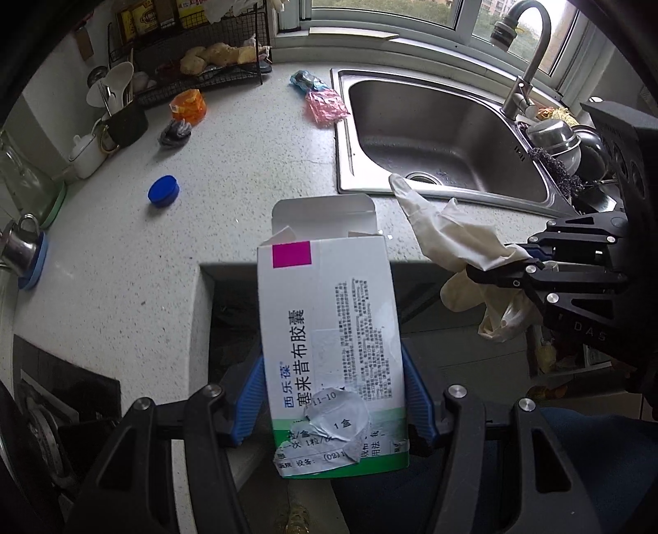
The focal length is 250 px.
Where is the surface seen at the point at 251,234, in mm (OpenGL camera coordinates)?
(-85, 42, -251)

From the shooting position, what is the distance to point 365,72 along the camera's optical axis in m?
0.42

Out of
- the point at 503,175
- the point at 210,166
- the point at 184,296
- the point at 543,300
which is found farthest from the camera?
the point at 503,175

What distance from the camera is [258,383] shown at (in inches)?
3.44

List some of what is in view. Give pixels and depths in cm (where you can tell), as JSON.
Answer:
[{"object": "dark crumpled wrapper", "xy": [174, 132], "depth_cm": 28.6}, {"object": "blue bottle cap", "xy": [164, 190], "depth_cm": 25.2}, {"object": "utensil cup", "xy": [125, 119]}, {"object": "pink wrapper", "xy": [324, 107], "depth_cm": 31.8}, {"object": "white pot", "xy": [86, 151]}, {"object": "orange wrapper", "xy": [189, 105], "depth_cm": 29.5}]

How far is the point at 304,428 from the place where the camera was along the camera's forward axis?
84mm

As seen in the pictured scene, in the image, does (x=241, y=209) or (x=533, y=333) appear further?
(x=533, y=333)

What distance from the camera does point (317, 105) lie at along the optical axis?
0.32 m

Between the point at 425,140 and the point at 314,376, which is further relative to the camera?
the point at 425,140

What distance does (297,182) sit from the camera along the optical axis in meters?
0.28

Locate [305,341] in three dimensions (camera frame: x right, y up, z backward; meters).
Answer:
(-0.010, -0.026, -0.095)

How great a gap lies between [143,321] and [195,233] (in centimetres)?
11.4

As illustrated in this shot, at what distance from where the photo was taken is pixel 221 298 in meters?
0.35

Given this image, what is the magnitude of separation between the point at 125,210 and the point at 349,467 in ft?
1.30

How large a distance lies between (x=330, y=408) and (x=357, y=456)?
0.97 inches

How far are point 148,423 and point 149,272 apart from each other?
9.24 inches

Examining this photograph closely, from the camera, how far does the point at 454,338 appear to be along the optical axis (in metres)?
1.01

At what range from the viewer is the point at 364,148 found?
572 millimetres
